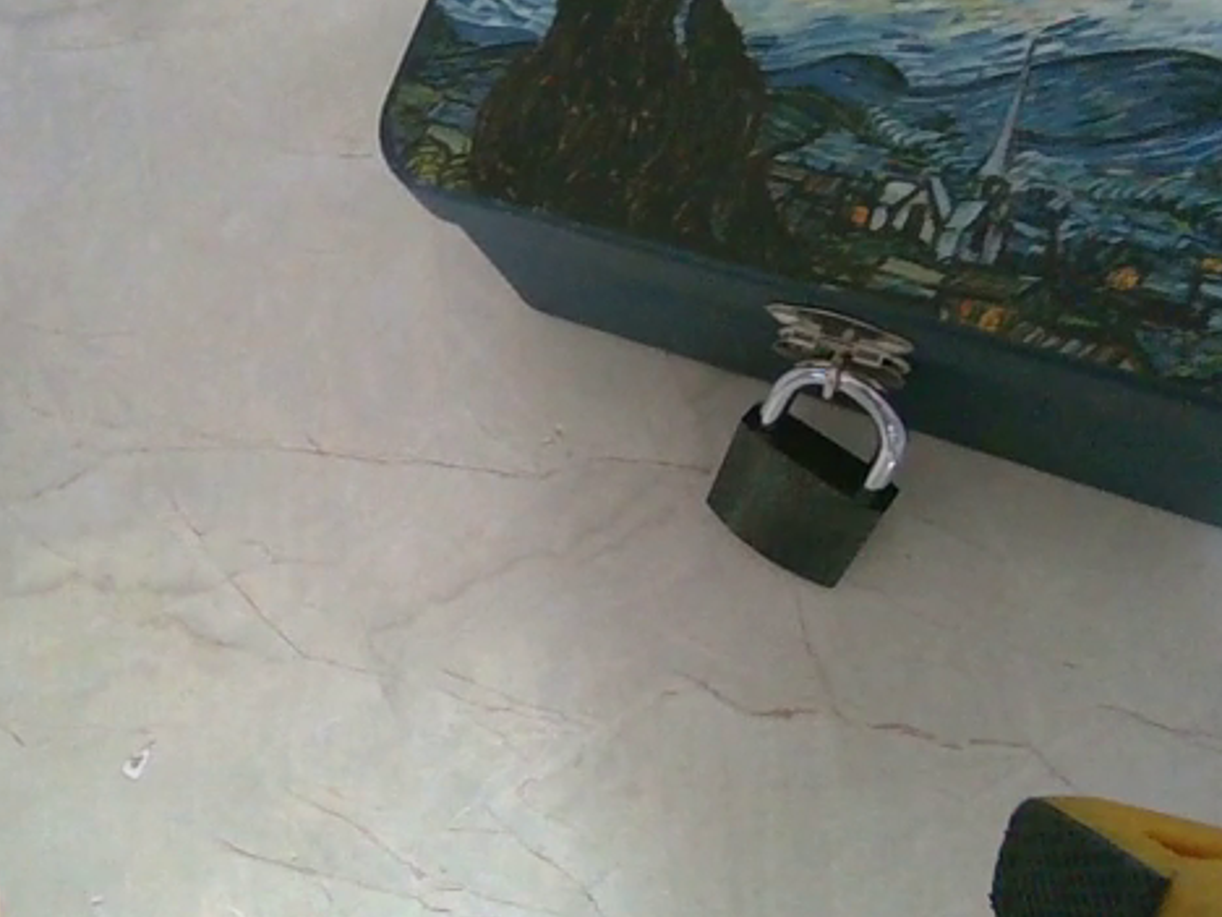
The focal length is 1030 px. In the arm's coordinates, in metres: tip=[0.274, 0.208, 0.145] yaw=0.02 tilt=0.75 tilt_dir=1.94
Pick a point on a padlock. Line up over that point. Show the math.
Padlock: pixel (802, 497)
Where the gripper would land: (685, 781)
Error right in the image ~ 0.028 m
Error up in the image ~ 0.053 m
Image right, in the arm's axes = (cos(yaw), sin(yaw)) = (cos(0.02), sin(0.02)) = (1.000, 0.020)
Image up, in the arm's axes = (-sin(yaw), cos(yaw)) = (-0.020, 1.000)
Move = error right * image right + error up * image up = 0.028 * (1.000, 0.020) + 0.053 * (-0.020, 1.000) = (0.027, 0.054) m
Goal = tip + move = (0.274, 0.208) + (0.027, 0.054) = (0.301, 0.262) m
Length of the move = sqrt(0.027**2 + 0.054**2) = 0.060 m
Lined up already (within 0.02 m)? 0.060 >= 0.02, so no
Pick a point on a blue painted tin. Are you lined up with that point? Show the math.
Blue painted tin: pixel (909, 82)
Where the gripper would land: (685, 781)
Error right in the image ~ 0.049 m
Error up in the image ~ 0.105 m
Image right, in the arm's axes = (cos(yaw), sin(yaw)) = (cos(0.02), sin(0.02)) = (1.000, 0.020)
Image up, in the arm's axes = (-sin(yaw), cos(yaw)) = (-0.020, 1.000)
Move = error right * image right + error up * image up = 0.049 * (1.000, 0.020) + 0.105 * (-0.020, 1.000) = (0.047, 0.106) m
Goal = tip + move = (0.274, 0.208) + (0.047, 0.106) = (0.321, 0.314) m
Length of the move = sqrt(0.047**2 + 0.106**2) = 0.116 m
Lined up (within 0.02 m)? 0.116 >= 0.02, so no
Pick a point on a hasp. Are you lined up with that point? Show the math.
Hasp: pixel (836, 346)
Where the gripper would land: (685, 781)
Error right in the image ~ 0.035 m
Error up in the image ~ 0.071 m
Image right, in the arm's axes = (cos(yaw), sin(yaw)) = (cos(0.02), sin(0.02)) = (1.000, 0.020)
Image up, in the arm's axes = (-sin(yaw), cos(yaw)) = (-0.020, 1.000)
Move = error right * image right + error up * image up = 0.035 * (1.000, 0.020) + 0.071 * (-0.020, 1.000) = (0.034, 0.072) m
Goal = tip + move = (0.274, 0.208) + (0.034, 0.072) = (0.308, 0.280) m
Length of the move = sqrt(0.034**2 + 0.072**2) = 0.080 m
Lined up (within 0.02 m)? 0.080 >= 0.02, so no
